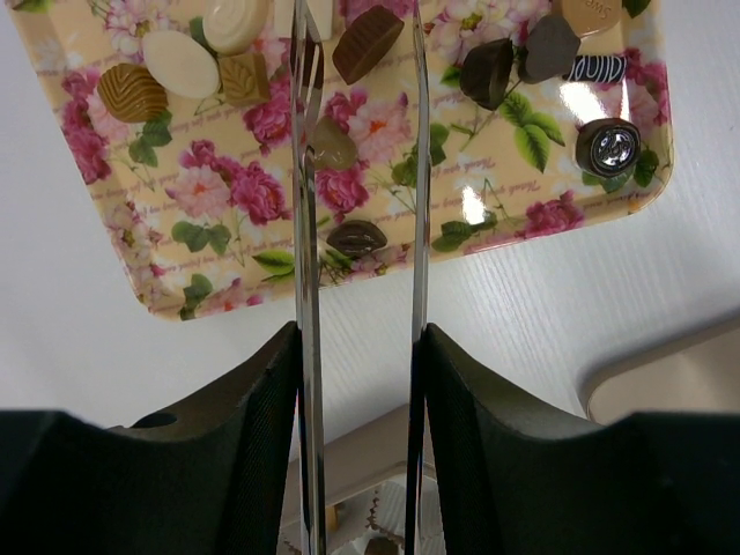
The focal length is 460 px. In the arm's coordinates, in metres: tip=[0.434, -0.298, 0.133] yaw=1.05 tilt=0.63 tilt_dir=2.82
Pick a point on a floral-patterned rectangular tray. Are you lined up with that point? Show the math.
Floral-patterned rectangular tray: pixel (189, 185)
Going straight down, the gripper lands at: (389, 266)
Offset right in the picture ≈ -0.116 m
Offset up in the picture ≈ 0.041 m
Picture right, in the arm's axes = (cos(yaw), sin(yaw)) = (cos(1.05), sin(1.05)) = (0.498, 0.867)
Picture up, in the arm's axes = (-sin(yaw), cos(yaw)) = (-0.867, 0.498)
Move = offset right × picture right + offset up × picture up = -0.116 × (0.498, 0.867) + 0.041 × (-0.867, 0.498) = (-0.093, -0.080) m
New position = tip + move = (0.434, -0.298) + (-0.093, -0.080) = (0.341, -0.378) m
Length of the move = √((-0.093)² + (-0.080)²) = 0.123 m
Lined up (within 0.02 m)? 0.123 ≥ 0.02, so no
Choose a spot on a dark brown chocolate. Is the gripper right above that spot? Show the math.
Dark brown chocolate: pixel (371, 35)
Going straight down, the gripper lands at: (389, 266)
Offset right in the picture ≈ -0.008 m
Offset up in the picture ≈ 0.108 m
Picture right, in the arm's axes = (cos(yaw), sin(yaw)) = (cos(1.05), sin(1.05)) = (0.498, 0.867)
Picture up, in the arm's axes = (-sin(yaw), cos(yaw)) = (-0.867, 0.498)
Move = offset right × picture right + offset up × picture up = -0.008 × (0.498, 0.867) + 0.108 × (-0.867, 0.498) = (-0.098, 0.047) m
New position = tip + move = (0.434, -0.298) + (-0.098, 0.047) = (0.336, -0.251) m
Length of the move = √((-0.098)² + 0.047²) = 0.109 m
Lined up (within 0.02 m)? 0.109 ≥ 0.02, so no
